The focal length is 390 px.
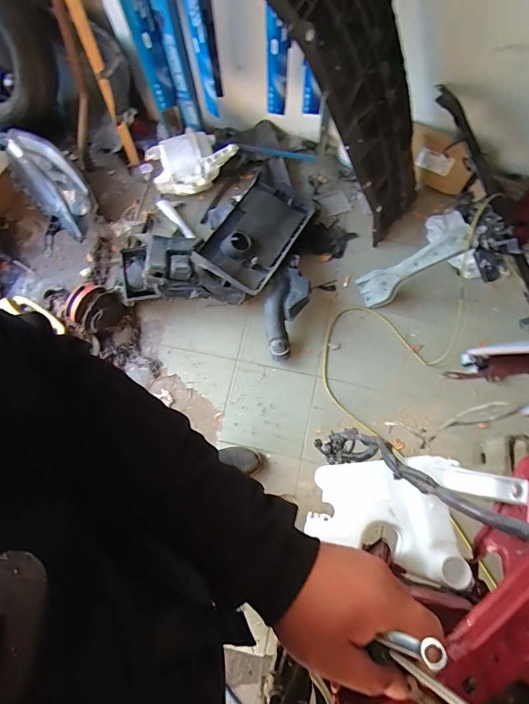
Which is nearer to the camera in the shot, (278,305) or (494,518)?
(494,518)

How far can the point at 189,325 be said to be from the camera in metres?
1.484

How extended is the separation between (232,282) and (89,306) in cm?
51.1

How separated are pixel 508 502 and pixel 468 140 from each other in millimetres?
1209

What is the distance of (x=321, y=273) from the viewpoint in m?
1.515

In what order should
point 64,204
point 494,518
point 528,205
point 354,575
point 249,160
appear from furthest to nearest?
1. point 249,160
2. point 64,204
3. point 528,205
4. point 494,518
5. point 354,575

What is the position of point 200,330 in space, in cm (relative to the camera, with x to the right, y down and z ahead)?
(-24.4, -8.2, 148.6)

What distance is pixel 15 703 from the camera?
0.170 meters

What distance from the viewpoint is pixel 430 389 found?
1349 mm

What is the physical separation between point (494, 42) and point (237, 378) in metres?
1.401

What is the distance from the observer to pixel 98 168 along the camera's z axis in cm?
169.3

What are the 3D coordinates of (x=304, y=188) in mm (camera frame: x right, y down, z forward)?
(162, -670, 1604)

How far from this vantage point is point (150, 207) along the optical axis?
161.1 cm

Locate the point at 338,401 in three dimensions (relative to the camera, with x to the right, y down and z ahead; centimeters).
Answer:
(26.7, 17.8, 140.6)

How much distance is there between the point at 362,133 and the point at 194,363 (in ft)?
3.043

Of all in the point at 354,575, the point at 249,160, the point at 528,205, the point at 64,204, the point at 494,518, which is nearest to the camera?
the point at 354,575

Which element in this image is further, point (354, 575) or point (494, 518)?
point (494, 518)

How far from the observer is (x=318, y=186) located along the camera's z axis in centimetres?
160.6

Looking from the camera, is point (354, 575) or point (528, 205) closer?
point (354, 575)

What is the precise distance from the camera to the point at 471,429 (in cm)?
126.7

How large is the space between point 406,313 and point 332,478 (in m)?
1.009

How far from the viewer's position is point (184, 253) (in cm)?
142.1

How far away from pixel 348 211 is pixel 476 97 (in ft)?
1.858
